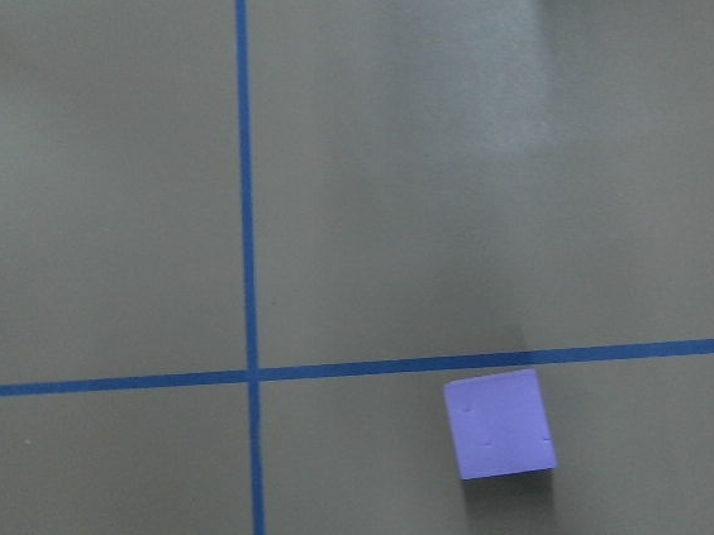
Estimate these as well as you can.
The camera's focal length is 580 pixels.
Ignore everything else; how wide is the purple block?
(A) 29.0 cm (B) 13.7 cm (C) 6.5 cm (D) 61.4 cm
(C)
